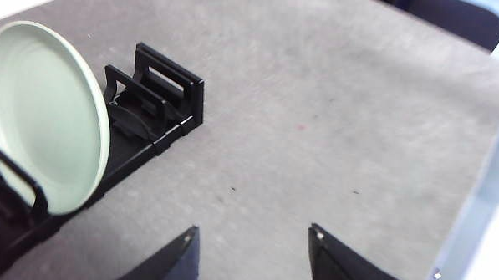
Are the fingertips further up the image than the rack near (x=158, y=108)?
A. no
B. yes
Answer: A. no
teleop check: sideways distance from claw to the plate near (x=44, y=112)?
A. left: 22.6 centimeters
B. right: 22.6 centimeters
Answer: A. left: 22.6 centimeters
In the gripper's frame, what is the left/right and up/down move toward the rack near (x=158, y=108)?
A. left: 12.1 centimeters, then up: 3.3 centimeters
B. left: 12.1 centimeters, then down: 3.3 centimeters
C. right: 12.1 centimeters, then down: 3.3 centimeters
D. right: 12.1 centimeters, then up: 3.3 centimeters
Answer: B. left: 12.1 centimeters, then down: 3.3 centimeters
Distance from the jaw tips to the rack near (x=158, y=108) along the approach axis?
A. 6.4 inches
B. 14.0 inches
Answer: B. 14.0 inches
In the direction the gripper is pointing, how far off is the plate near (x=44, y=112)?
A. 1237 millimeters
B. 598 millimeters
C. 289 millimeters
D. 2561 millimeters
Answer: C. 289 millimeters
